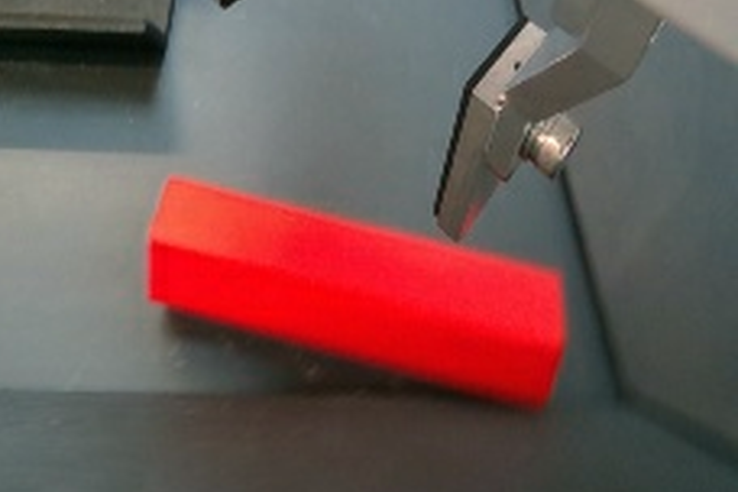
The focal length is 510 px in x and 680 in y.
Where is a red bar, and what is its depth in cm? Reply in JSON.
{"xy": [441, 315], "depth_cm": 17.7}
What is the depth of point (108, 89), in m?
0.260
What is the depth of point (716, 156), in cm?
19.6
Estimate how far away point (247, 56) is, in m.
0.277
